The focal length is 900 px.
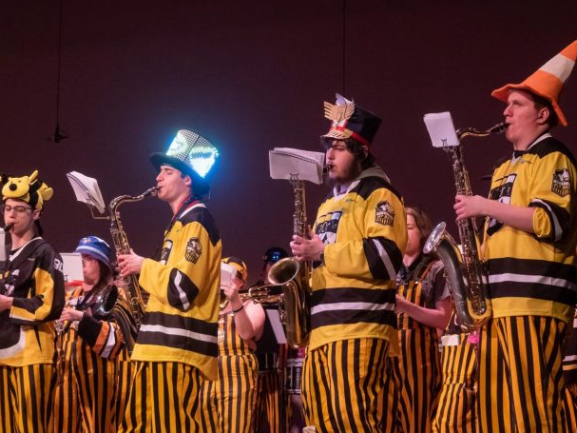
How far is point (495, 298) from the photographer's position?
3.96 meters

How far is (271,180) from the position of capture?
10187mm

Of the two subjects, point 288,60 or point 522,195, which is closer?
point 522,195

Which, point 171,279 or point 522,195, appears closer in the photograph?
point 522,195

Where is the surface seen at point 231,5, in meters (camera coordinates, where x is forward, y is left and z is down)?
(10.64, 0.67, -2.49)

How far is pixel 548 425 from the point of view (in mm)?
3755

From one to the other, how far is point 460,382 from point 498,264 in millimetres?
1761

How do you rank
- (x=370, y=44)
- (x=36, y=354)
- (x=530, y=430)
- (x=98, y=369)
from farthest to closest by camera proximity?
(x=370, y=44) → (x=98, y=369) → (x=36, y=354) → (x=530, y=430)

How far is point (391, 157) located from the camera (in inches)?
378

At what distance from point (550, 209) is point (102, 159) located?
7793 mm

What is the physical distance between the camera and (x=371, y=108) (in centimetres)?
975

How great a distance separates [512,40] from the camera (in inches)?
359

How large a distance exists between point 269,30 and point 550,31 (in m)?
3.24

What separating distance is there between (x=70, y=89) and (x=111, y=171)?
119cm

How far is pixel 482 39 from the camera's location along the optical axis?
9273mm

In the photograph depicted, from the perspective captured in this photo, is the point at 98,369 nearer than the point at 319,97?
Yes

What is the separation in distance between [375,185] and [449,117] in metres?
0.53

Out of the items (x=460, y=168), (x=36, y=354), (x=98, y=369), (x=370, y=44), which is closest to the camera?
(x=460, y=168)

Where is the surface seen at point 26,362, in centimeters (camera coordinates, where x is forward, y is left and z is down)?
(571, 165, 91)

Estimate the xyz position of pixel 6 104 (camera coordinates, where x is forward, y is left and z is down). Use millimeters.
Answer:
(11288, 3506, -1394)

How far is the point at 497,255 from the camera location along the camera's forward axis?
3.99 m

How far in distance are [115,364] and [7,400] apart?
167 centimetres

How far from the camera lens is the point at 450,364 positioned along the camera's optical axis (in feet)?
18.5
